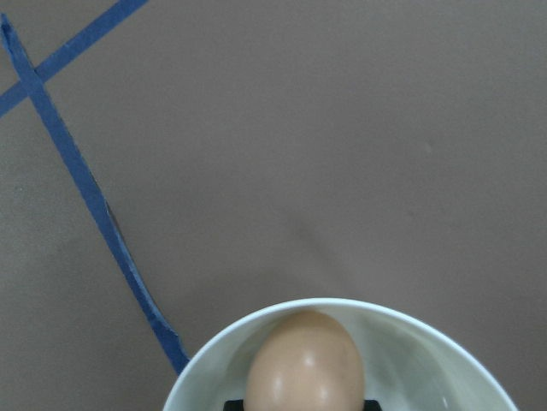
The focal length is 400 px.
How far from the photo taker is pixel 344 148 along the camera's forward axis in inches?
6.90

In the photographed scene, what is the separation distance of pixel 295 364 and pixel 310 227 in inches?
2.35

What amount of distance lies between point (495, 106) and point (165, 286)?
0.165m

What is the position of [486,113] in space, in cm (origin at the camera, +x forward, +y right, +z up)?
(16.5, 8.8, 3.9)

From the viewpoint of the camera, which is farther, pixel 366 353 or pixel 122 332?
pixel 122 332

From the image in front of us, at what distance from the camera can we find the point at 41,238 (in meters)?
0.202

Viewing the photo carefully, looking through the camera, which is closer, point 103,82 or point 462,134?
point 462,134

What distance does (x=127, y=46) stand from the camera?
0.197m

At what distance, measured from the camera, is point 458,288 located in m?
0.164

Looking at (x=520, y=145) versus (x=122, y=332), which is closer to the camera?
(x=520, y=145)

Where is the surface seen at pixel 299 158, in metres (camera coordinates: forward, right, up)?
(0.179, 0.012, 0.022)

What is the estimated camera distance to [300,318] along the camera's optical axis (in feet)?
0.508

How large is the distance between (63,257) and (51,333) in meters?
0.039

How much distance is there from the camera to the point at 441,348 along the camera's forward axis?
156mm

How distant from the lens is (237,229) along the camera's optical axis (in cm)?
18.3

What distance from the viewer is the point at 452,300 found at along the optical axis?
16.4cm

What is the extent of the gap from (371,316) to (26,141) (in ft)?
0.626

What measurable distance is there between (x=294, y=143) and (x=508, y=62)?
0.094m

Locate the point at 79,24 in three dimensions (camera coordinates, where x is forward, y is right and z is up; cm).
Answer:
(20.3, -10.0, 9.4)

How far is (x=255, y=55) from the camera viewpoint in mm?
185

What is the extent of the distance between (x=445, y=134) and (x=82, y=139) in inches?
6.78
